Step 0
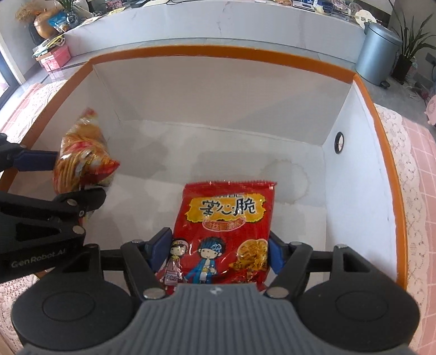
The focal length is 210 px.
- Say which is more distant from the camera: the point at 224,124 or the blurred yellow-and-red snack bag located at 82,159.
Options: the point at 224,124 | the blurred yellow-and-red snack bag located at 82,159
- the point at 224,124
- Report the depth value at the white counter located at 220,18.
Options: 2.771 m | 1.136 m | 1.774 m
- 1.136 m
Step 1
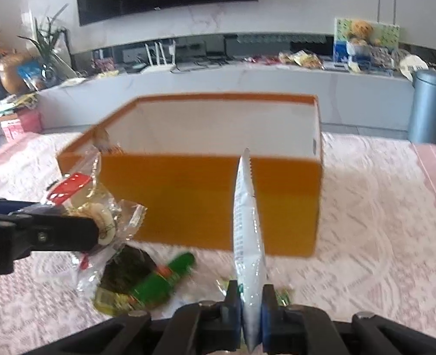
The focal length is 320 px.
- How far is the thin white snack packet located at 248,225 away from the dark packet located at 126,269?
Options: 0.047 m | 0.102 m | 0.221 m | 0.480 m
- 0.221 m
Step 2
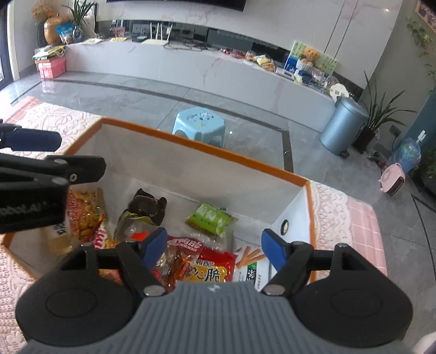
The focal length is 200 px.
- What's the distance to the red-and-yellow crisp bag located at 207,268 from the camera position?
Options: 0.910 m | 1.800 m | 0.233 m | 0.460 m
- 0.233 m
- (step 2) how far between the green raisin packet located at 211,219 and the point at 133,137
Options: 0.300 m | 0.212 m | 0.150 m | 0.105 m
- 0.150 m
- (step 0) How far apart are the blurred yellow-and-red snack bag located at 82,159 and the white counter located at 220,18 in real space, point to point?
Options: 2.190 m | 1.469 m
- 1.469 m
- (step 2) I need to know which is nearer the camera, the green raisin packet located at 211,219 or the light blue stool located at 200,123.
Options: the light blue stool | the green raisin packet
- the green raisin packet
